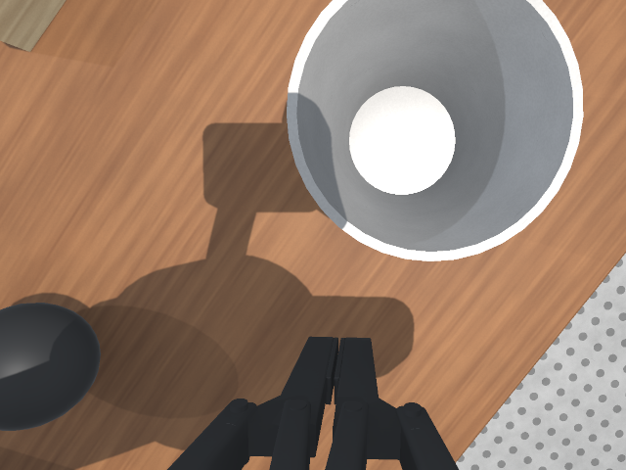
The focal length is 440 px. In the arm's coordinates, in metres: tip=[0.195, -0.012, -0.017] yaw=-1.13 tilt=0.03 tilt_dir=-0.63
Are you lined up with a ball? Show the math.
Ball: at (22, 366)
Going straight down, the gripper lands at: (345, 293)
Error right in the image ≈ -0.139 m
Error up in the image ≈ -0.020 m
Image right, in the arm's axes = (cos(yaw), sin(yaw)) = (cos(-1.13), sin(-1.13)) = (0.427, -0.904)
Image up, in the arm's axes = (-sin(yaw), cos(yaw)) = (0.904, 0.427)
Move = error right × image right + error up × image up = -0.139 × (0.427, -0.904) + (-0.020) × (0.904, 0.427) = (-0.077, 0.117) m
Goal = tip + move = (0.195, -0.012) + (-0.077, 0.117) = (0.118, 0.105) m
Length of the move = √((-0.077)² + 0.117²) = 0.140 m
Lined up (within 0.02 m)? 0.140 ≥ 0.02, so no
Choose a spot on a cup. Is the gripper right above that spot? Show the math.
Cup: at (434, 120)
Going straight down, the gripper lands at: (345, 293)
Error right in the image ≈ 0.044 m
Error up in the image ≈ 0.094 m
Image right, in the arm's axes = (cos(yaw), sin(yaw)) = (cos(-1.13), sin(-1.13)) = (0.427, -0.904)
Image up, in the arm's axes = (-sin(yaw), cos(yaw)) = (0.904, 0.427)
Move = error right × image right + error up × image up = 0.044 × (0.427, -0.904) + 0.094 × (0.904, 0.427) = (0.104, 0.000) m
Goal = tip + move = (0.195, -0.012) + (0.104, 0.000) = (0.299, -0.012) m
Length of the move = √(0.104² + 0.000²) = 0.104 m
Lined up (within 0.02 m)? 0.104 ≥ 0.02, so no
